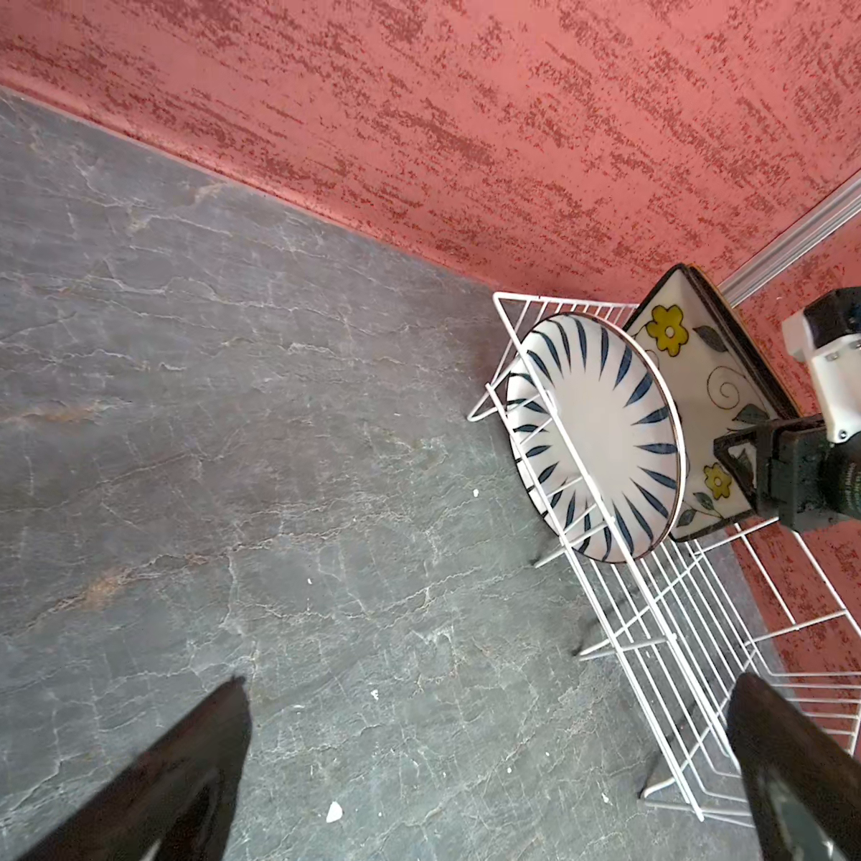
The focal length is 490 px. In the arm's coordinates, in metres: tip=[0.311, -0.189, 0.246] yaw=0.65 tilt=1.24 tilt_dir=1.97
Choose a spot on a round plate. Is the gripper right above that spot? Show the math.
Round plate: pixel (596, 440)
Where the gripper would land: (205, 801)
Error right in the image ≈ 0.200 m
Error up in the image ≈ 0.226 m
Image right, in the arm's axes = (cos(yaw), sin(yaw)) = (cos(0.65), sin(0.65)) = (0.796, 0.605)
Image up, in the arm's axes = (-sin(yaw), cos(yaw)) = (-0.605, 0.796)
Move = error right · image right + error up · image up = 0.200 · (0.796, 0.605) + 0.226 · (-0.605, 0.796) = (0.022, 0.301) m
Goal = tip + move = (0.311, -0.189) + (0.022, 0.301) = (0.333, 0.112) m
Length of the move = √(0.022² + 0.301²) = 0.302 m
Lined up (within 0.02 m)? 0.302 ≥ 0.02, so no
